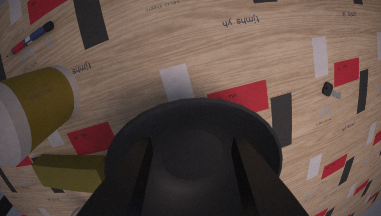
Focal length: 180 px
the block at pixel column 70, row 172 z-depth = 17.3cm.
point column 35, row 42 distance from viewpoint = 14.6cm.
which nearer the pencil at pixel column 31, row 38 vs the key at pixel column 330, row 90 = The pencil.
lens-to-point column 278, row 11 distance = 15.7cm.
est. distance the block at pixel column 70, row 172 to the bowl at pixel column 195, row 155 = 15.7cm.
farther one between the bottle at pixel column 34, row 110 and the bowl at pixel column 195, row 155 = The bowl.
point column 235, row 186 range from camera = 20.5cm.
